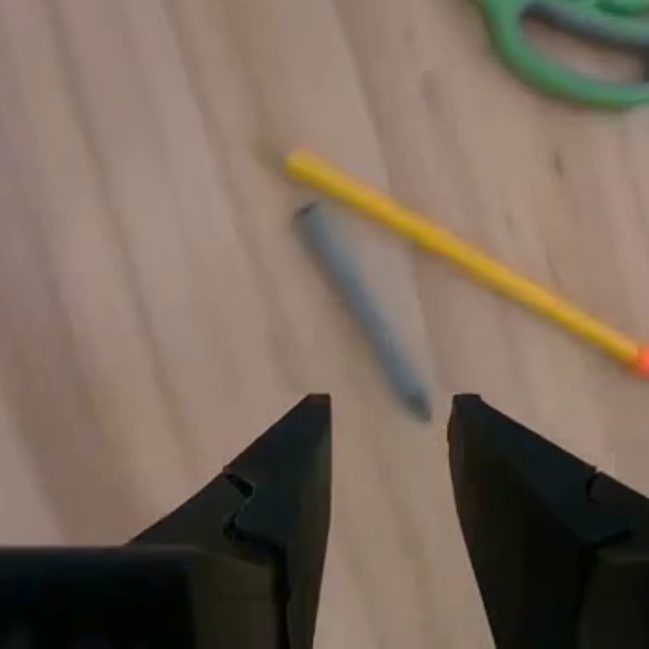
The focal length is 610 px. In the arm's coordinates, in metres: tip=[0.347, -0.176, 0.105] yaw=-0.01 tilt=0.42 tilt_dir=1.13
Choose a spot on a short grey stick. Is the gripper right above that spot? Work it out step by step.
Short grey stick: pixel (365, 308)
Where the gripper would land: (312, 373)
Gap right in the picture ≈ 0.018 m
Gap up in the picture ≈ 0.023 m
Picture right, in the arm's axes = (cos(yaw), sin(yaw)) = (cos(-0.01), sin(-0.01)) = (1.000, -0.010)
Picture up, in the arm's axes = (-sin(yaw), cos(yaw)) = (0.010, 1.000)
Move = gap right × picture right + gap up × picture up = 0.018 × (1.000, -0.010) + 0.023 × (0.010, 1.000) = (0.018, 0.023) m
Goal = tip + move = (0.347, -0.176) + (0.018, 0.023) = (0.365, -0.153) m
Length of the move = √(0.018² + 0.023²) = 0.029 m
Lined up (within 0.02 m)? 0.029 ≥ 0.02, so no
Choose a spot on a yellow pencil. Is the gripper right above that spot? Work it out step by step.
Yellow pencil: pixel (476, 270)
Where the gripper would land: (312, 373)
Gap right in the picture ≈ 0.059 m
Gap up in the picture ≈ 0.037 m
Picture right, in the arm's axes = (cos(yaw), sin(yaw)) = (cos(-0.01), sin(-0.01)) = (1.000, -0.010)
Picture up, in the arm's axes = (-sin(yaw), cos(yaw)) = (0.010, 1.000)
Move = gap right × picture right + gap up × picture up = 0.059 × (1.000, -0.010) + 0.037 × (0.010, 1.000) = (0.059, 0.036) m
Goal = tip + move = (0.347, -0.176) + (0.059, 0.036) = (0.406, -0.140) m
Length of the move = √(0.059² + 0.036²) = 0.069 m
Lined up (within 0.02 m)? 0.069 ≥ 0.02, so no
